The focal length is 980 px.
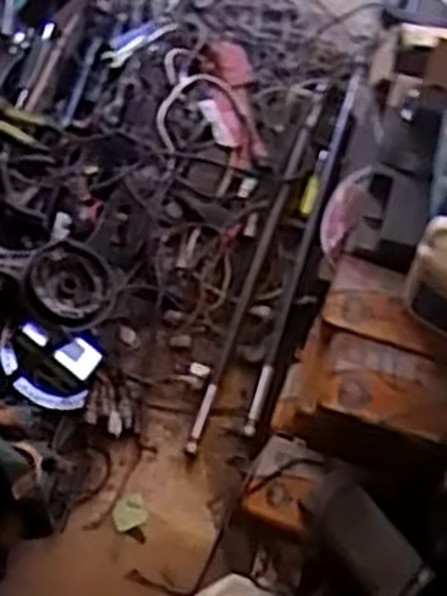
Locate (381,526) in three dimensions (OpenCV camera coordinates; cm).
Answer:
(17.5, 25.3, 107.8)

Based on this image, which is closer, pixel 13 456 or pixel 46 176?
pixel 13 456

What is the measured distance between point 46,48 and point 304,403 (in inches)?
26.41

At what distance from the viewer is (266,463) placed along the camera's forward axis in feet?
3.94

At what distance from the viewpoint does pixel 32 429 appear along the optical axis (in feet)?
4.25

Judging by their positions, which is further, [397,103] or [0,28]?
[0,28]

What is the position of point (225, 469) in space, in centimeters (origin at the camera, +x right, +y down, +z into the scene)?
(0.3, 22.5, 128.7)

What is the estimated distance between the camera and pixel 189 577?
4.055 feet

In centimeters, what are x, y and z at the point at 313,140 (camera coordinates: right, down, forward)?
(13.4, -23.4, 144.8)

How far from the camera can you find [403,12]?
1337mm

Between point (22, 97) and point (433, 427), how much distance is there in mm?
750

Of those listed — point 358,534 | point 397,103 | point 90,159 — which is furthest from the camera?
point 90,159

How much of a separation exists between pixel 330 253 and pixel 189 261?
20.5 cm

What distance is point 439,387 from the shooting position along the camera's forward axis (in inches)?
44.64

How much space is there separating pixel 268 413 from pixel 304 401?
148 mm

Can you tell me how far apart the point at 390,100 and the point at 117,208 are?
409mm

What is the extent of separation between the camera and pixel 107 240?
54.14 inches

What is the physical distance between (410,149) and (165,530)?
0.57 m

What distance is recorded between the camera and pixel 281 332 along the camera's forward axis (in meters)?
1.35

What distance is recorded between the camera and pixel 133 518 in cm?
127.3

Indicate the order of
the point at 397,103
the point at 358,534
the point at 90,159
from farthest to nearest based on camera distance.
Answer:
the point at 90,159 → the point at 397,103 → the point at 358,534

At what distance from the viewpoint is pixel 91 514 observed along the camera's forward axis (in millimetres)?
1274

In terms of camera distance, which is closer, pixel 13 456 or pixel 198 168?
pixel 13 456
